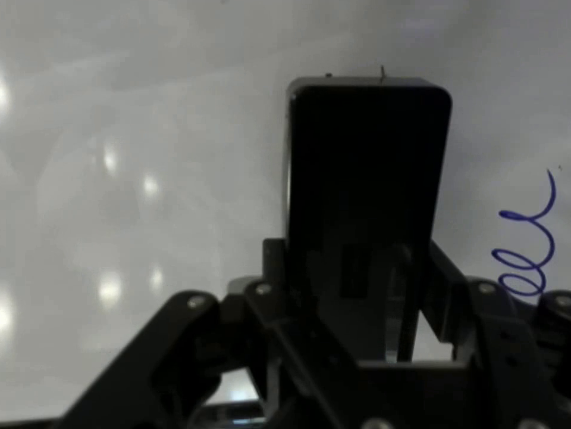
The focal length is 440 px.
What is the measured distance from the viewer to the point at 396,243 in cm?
14.7

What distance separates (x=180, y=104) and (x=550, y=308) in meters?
0.150

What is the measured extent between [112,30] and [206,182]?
72 millimetres

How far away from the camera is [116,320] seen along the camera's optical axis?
218 mm

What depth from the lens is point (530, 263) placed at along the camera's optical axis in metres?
0.220

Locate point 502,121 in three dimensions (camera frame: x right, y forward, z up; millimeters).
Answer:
(94, 194, 40)

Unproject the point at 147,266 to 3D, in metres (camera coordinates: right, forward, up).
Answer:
(-0.067, 0.209, -0.025)

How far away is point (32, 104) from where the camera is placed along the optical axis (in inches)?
7.04

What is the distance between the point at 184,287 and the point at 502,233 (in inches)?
6.15

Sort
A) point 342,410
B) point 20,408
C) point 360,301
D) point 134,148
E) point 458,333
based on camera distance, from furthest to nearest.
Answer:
point 20,408 > point 134,148 > point 360,301 > point 458,333 > point 342,410

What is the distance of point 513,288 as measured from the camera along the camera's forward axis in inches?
8.87

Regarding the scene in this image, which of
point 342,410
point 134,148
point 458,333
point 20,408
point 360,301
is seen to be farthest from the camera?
point 20,408

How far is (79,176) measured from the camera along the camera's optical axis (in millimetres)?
191

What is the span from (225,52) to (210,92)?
17 mm

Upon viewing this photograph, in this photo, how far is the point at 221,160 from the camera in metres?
0.193

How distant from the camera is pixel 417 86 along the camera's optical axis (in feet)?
0.430

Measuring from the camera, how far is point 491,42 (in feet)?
0.597

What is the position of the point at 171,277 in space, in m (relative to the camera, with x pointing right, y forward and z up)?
(-0.056, 0.212, -0.031)

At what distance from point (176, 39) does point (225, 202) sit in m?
0.072

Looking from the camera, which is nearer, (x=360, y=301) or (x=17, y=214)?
(x=360, y=301)

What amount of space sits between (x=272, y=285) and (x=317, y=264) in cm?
2.7

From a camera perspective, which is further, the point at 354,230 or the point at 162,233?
the point at 162,233

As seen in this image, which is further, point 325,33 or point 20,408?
point 20,408
